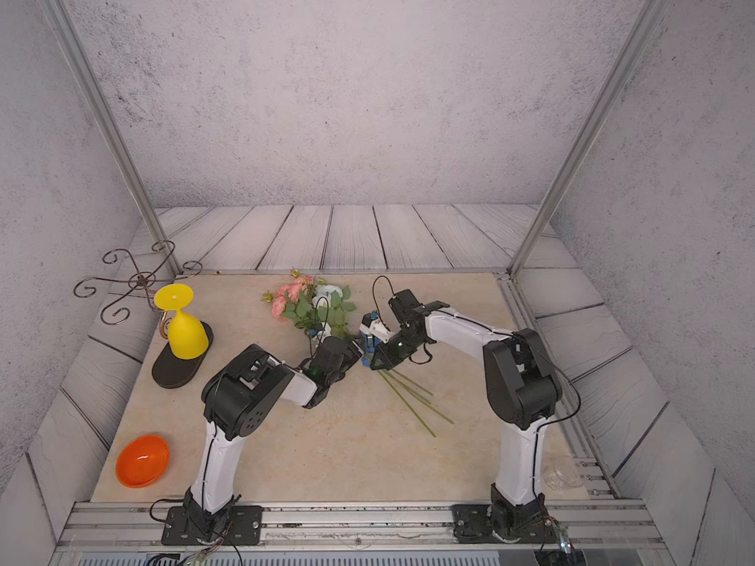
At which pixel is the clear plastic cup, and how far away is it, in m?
(566, 472), 0.812 m
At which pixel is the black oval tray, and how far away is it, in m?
(166, 370), 0.973 m
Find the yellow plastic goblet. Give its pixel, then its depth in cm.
(188, 341), 78.3 cm
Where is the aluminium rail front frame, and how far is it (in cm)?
(598, 527), 75.5 cm
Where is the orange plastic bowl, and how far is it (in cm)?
(142, 460), 81.7 cm
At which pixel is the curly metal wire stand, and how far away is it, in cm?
(163, 250), 117.6 cm
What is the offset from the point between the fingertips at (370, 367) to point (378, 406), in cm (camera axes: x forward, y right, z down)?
-1.3, 1.9, 9.9
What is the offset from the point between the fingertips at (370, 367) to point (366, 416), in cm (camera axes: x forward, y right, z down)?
-3.8, -1.4, 11.8
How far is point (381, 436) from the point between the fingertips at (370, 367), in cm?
17.2
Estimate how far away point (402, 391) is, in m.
0.895
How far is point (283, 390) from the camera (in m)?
0.584
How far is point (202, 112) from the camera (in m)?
0.880
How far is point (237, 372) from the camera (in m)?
0.573
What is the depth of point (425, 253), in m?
1.233
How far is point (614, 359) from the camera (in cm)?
85.0
